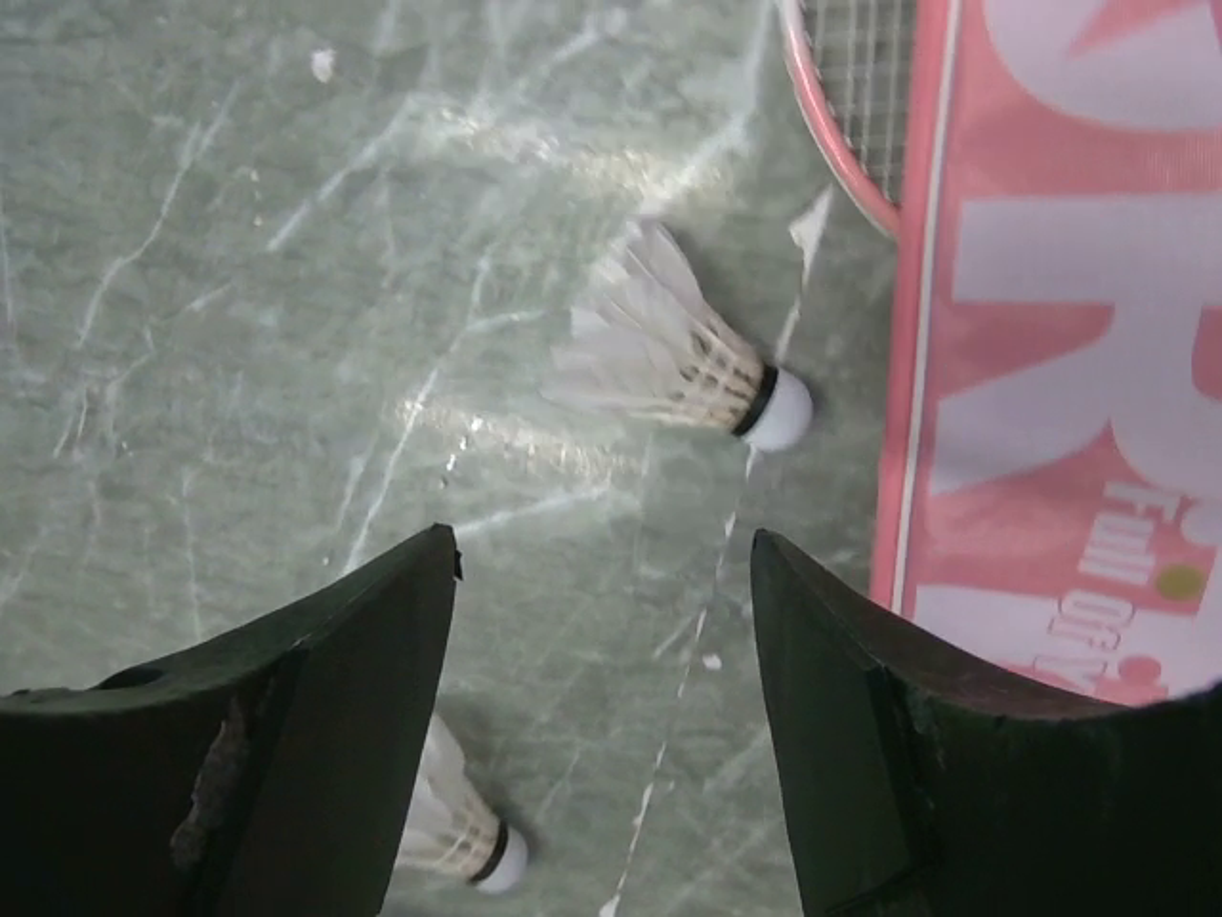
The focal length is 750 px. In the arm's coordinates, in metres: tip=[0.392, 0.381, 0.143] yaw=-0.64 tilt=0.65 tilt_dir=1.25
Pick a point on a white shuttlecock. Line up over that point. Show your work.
White shuttlecock: pixel (652, 354)
Going straight down, the gripper lands at: (694, 418)
Offset right in the picture ≈ -0.005 m
Offset up in the picture ≈ 0.029 m
Picture right, in the arm's axes = (cos(yaw), sin(yaw)) = (cos(-0.64), sin(-0.64)) = (0.802, -0.597)
Picture up, in the arm's axes = (-sin(yaw), cos(yaw)) = (0.597, 0.802)
Move = offset right * picture right + offset up * picture up = -0.005 * (0.802, -0.597) + 0.029 * (0.597, 0.802) = (0.013, 0.026) m
Goal = tip + move = (0.392, 0.381) + (0.013, 0.026) = (0.405, 0.407) m
Length of the move = sqrt(0.013^2 + 0.026^2) = 0.029 m
Lined up already (within 0.02 m)? 0.029 >= 0.02, so no
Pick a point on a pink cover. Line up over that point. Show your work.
Pink cover: pixel (1051, 495)
Going straight down, the gripper lands at: (694, 418)
Offset right in the picture ≈ 0.111 m
Offset up in the picture ≈ -0.011 m
Picture right, in the arm's axes = (cos(yaw), sin(yaw)) = (cos(-0.64), sin(-0.64)) = (0.802, -0.597)
Picture up, in the arm's axes = (-sin(yaw), cos(yaw)) = (0.597, 0.802)
Move = offset right * picture right + offset up * picture up = 0.111 * (0.802, -0.597) + (-0.011) * (0.597, 0.802) = (0.082, -0.075) m
Goal = tip + move = (0.392, 0.381) + (0.082, -0.075) = (0.474, 0.306) m
Length of the move = sqrt(0.082^2 + (-0.075)^2) = 0.111 m
Lined up already (within 0.02 m)? 0.111 >= 0.02, so no
